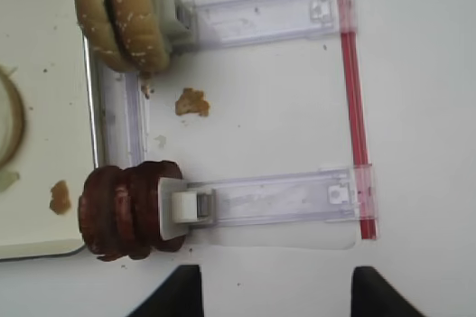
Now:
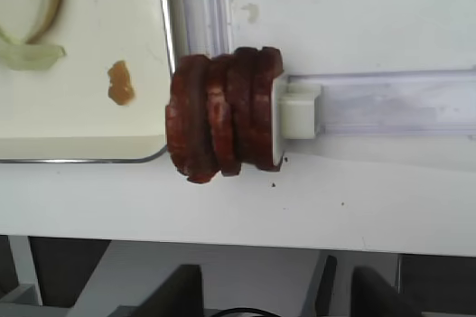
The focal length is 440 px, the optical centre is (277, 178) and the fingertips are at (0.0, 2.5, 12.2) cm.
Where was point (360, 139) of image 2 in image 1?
[247, 229]
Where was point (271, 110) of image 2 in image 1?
[158, 198]
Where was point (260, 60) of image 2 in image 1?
[156, 167]
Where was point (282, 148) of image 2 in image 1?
[176, 232]
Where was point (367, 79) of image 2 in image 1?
[246, 182]
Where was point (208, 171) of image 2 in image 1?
[114, 251]
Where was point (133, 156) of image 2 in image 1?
[62, 251]
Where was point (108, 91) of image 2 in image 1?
[50, 204]
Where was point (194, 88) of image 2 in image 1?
[105, 188]
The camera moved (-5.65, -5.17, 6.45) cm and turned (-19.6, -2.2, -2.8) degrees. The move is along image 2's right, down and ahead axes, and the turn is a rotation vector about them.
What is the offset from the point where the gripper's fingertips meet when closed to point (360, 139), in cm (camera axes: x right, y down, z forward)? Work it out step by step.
In image 1: (247, 229)
Lens distortion: small
Without the rotation = (247, 229) rotated by (19.6, 2.2, 2.8) degrees = (265, 75)
Shift in x = 265 - 360 = -95 px
Pixels from centre = 265 - 277 = -12 px
Depth = (focal length · move right - pixels from centre · move ahead) / shift = (440 · (-5.65) - (-12) · 6.45) / (-95) = (-2486 - (-77.4)) / (-95) = -2408.6 / (-95) = 25.4 cm
Right of the camera = (x - centre x) · depth / focal length = (360 - 277) · 25.4 / 440 = 4.8 cm
Down from the camera = (y - centre y) · depth / focal length = (139 - 178) · 25.4 / 440 = -2.3 cm
Offset = (right, down, depth) - fingertips = (4.8, -2.3, 25.4) - (0.0, 2.5, 12.2) = (4.8, -4.8, 13.2) cm
Would the fingertips close on that exact spot? no
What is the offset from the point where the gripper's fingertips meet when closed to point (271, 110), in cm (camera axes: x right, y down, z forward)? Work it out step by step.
In image 1: (158, 198)
Lens distortion: small
Without the rotation = (158, 198) rotated by (19.6, 2.2, 2.8) degrees = (174, 38)
Shift in x = 174 - 271 = -97 px
Pixels from centre = 174 - 277 = -103 px
Depth = (focal length · move right - pixels from centre · move ahead) / shift = (440 · (-5.65) - (-103) · 6.45) / (-97) = (-2486 - (-664.35)) / (-97) = -1821.65 / (-97) = 18.8 cm
Right of the camera = (x - centre x) · depth / focal length = (271 - 277) · 18.8 / 440 = -0.3 cm
Down from the camera = (y - centre y) · depth / focal length = (110 - 178) · 18.8 / 440 = -2.9 cm
Offset = (right, down, depth) - fingertips = (-0.3, -2.9, 18.8) - (0.0, 2.5, 12.2) = (-0.3, -5.4, 6.6) cm
Would the fingertips close on that exact spot? no
